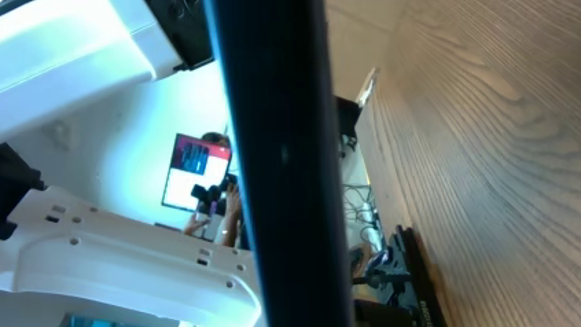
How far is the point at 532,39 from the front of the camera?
39.1cm

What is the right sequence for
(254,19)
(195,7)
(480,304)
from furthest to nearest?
1. (480,304)
2. (195,7)
3. (254,19)

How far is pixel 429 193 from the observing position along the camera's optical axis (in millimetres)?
509

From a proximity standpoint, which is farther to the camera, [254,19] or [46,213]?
[46,213]

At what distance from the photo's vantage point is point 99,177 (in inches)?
141.92

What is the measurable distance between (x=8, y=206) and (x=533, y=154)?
0.388 metres

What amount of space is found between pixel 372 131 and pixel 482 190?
0.386m

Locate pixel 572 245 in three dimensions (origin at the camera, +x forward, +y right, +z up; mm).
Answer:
(281, 192, -56)

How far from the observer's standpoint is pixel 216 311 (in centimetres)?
34.3

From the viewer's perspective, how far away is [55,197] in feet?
1.118

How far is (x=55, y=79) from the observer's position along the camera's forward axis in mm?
249

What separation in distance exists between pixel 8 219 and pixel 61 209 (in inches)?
1.25

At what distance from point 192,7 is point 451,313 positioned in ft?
1.120

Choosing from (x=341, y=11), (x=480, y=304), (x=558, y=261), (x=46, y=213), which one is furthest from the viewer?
(x=341, y=11)

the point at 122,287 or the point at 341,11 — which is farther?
the point at 341,11

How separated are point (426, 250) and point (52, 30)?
39.2cm

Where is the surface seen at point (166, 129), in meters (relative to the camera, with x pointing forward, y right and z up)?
(3.356, -0.877, 0.239)

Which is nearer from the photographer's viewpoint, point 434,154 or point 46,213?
point 46,213

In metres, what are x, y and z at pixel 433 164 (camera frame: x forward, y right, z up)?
(0.517, 0.171, -0.001)

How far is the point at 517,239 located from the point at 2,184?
0.374 m

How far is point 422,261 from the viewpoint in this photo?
0.476 meters

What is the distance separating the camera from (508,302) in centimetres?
32.6

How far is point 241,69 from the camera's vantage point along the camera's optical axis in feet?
0.131
